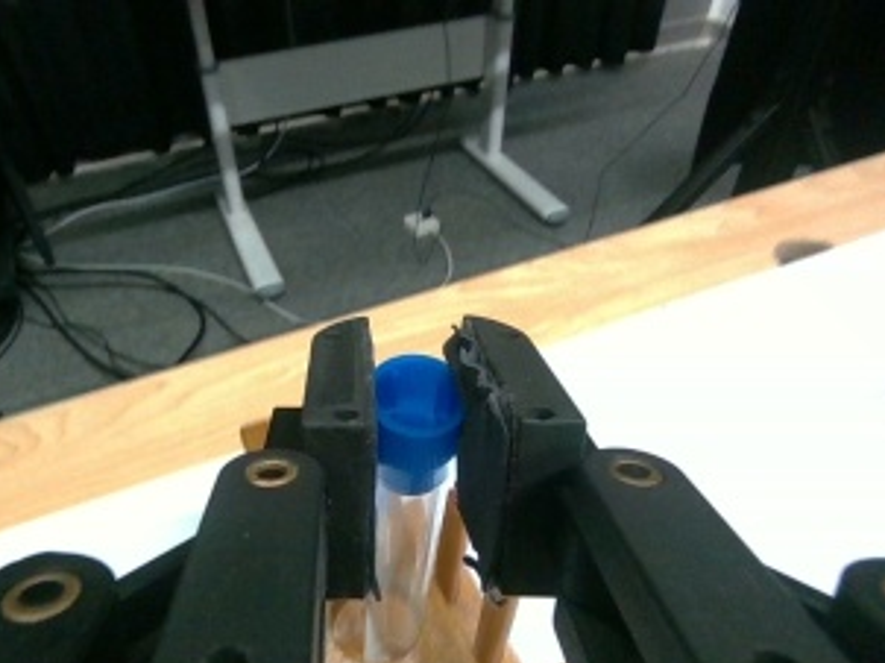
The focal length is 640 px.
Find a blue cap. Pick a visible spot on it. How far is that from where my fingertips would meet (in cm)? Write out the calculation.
Where the fingertips would meet: pixel (408, 395), depth ≈ 11.4 cm
Blue cap: pixel (417, 388), depth ≈ 9.8 cm
Ahead = object depth - fingertip depth = 9.8 - 11.4 = -1.6 cm
Right of the fingertips ≈ 0.0 cm
Down from the fingertips ≈ -0.2 cm
Straight-line distance = √(ahead² + right² + down²) = √((-1.6)² + 0.0² + (-0.2)²) = 1.6 cm
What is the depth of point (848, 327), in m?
0.351
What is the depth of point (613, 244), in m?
0.458
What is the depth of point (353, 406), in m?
0.081
